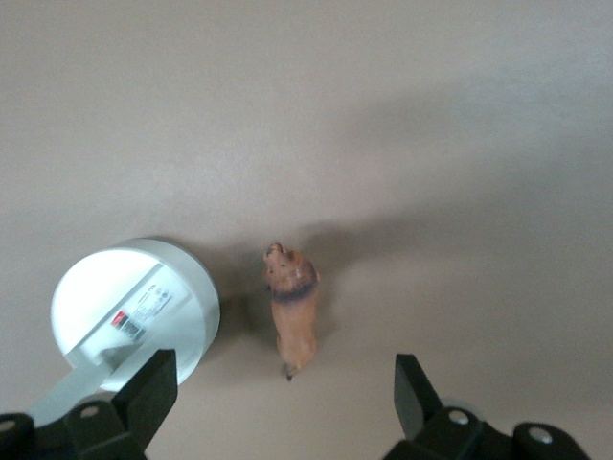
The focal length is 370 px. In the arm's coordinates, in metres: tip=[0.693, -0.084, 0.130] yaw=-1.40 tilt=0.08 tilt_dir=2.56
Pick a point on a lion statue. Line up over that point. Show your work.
Lion statue: pixel (292, 311)
Going straight down, the gripper lands at: (299, 315)
Error right in the image ≈ -0.003 m
Error up in the image ≈ 0.004 m
Image right, in the arm's axes = (cos(yaw), sin(yaw)) = (cos(-1.40), sin(-1.40)) = (0.170, -0.985)
Image up, in the arm's axes = (-sin(yaw), cos(yaw)) = (0.985, 0.170)
Move = error right · image right + error up · image up = -0.003 · (0.170, -0.985) + 0.004 · (0.985, 0.170) = (0.003, 0.004) m
Goal = tip + move = (0.693, -0.084) + (0.003, 0.004) = (0.696, -0.080) m
Distance to move = √(0.003² + 0.004²) = 0.005 m
Lined up already (within 0.02 m)? 0.005 < 0.02, so yes
